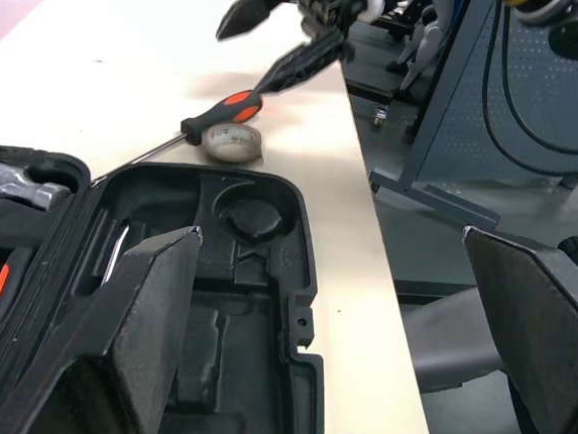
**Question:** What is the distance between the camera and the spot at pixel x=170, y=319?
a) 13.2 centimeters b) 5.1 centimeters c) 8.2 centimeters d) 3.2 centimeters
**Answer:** c

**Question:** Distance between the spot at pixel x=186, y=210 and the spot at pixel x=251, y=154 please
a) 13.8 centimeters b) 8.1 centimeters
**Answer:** b

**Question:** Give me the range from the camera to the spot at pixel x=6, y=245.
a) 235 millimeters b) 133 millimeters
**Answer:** a

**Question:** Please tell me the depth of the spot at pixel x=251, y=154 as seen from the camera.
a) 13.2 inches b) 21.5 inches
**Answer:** a

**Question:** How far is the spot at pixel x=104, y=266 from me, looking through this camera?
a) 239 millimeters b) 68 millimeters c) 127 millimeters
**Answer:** a

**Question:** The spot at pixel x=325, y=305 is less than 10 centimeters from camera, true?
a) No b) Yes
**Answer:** a

